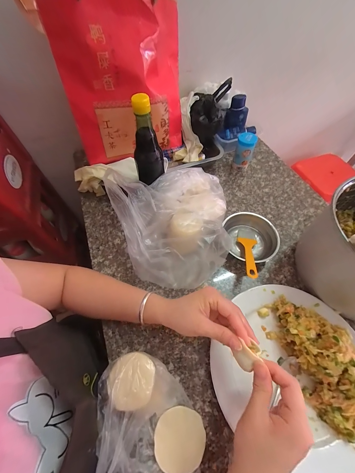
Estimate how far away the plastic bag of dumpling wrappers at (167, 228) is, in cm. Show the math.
Edge pixels: (109, 200), (225, 200)
True size ≈ 24.2 cm
Apparent size = 225 - 109 = 116 px
Focal length ≈ 190 px
Distance = focal length * true size / apparent size = 190 * 24.2 / 116 = 39.6 cm
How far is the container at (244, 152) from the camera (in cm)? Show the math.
Edge pixels: (248, 132), (240, 169)
True size ≈ 10.6 cm
Apparent size = sqrt((248 - 240)^2 + (169 - 132)^2) = 38 px
Distance = focal length * true size / apparent size = 190 * 10.6 / 38 = 53.0 cm
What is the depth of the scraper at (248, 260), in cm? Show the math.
Edge pixels: (245, 238), (256, 278)
True size ≈ 8.5 cm
Apparent size = sqrt((256 - 245)^2 + (278 - 238)^2) = 41 px
Distance = focal length * true size / apparent size = 190 * 8.5 / 41 = 39.4 cm
